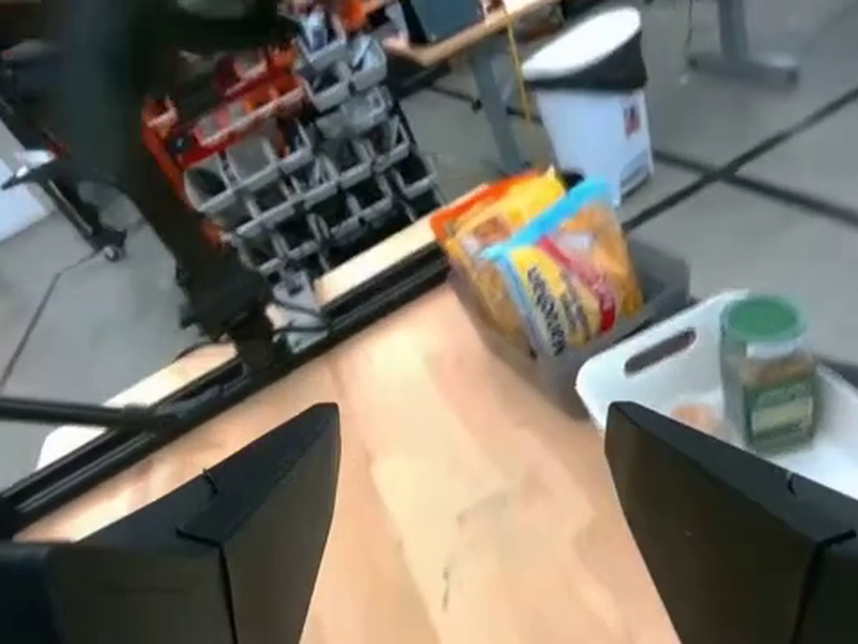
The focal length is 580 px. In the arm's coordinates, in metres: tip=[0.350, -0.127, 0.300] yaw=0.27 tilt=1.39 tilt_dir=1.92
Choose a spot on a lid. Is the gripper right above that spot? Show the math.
Lid: pixel (764, 322)
Where the gripper would land: below the image
Offset right in the image ≈ 0.137 m
Offset up in the image ≈ 0.202 m
Image right, in the arm's axes = (cos(yaw), sin(yaw)) = (cos(0.27), sin(0.27)) = (0.964, 0.267)
Image up, in the arm's axes = (-sin(yaw), cos(yaw)) = (-0.267, 0.964)
Move = offset right × image right + offset up × image up = 0.137 × (0.964, 0.267) + 0.202 × (-0.267, 0.964) = (0.078, 0.231) m
New position = tip + move = (0.350, -0.127) + (0.078, 0.231) = (0.428, 0.104) m
Length of the move = √(0.078² + 0.231²) = 0.244 m
Lined up (within 0.02 m)? 0.244 ≥ 0.02, so no
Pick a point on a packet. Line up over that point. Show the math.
Packet: pixel (565, 269)
Where the gripper would land: below the image
Offset right in the image ≈ 0.050 m
Offset up in the image ≈ 0.341 m
Image right, in the arm's axes = (cos(yaw), sin(yaw)) = (cos(0.27), sin(0.27)) = (0.964, 0.267)
Image up, in the arm's axes = (-sin(yaw), cos(yaw)) = (-0.267, 0.964)
Move = offset right × image right + offset up × image up = 0.050 × (0.964, 0.267) + 0.341 × (-0.267, 0.964) = (-0.043, 0.342) m
New position = tip + move = (0.350, -0.127) + (-0.043, 0.342) = (0.307, 0.215) m
Length of the move = √((-0.043)² + 0.342²) = 0.345 m
Lined up before the move (within 0.02 m)? 0.345 ≥ 0.02, so no
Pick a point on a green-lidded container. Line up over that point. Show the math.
Green-lidded container: pixel (767, 360)
Where the gripper would land: below the image
Offset right in the image ≈ 0.129 m
Offset up in the image ≈ 0.186 m
Image right, in the arm's axes = (cos(yaw), sin(yaw)) = (cos(0.27), sin(0.27)) = (0.964, 0.267)
Image up, in the arm's axes = (-sin(yaw), cos(yaw)) = (-0.267, 0.964)
Move = offset right × image right + offset up × image up = 0.129 × (0.964, 0.267) + 0.186 × (-0.267, 0.964) = (0.075, 0.214) m
New position = tip + move = (0.350, -0.127) + (0.075, 0.214) = (0.425, 0.087) m
Length of the move = √(0.075² + 0.214²) = 0.227 m
Lined up before the move (within 0.02 m)? 0.227 ≥ 0.02, so no
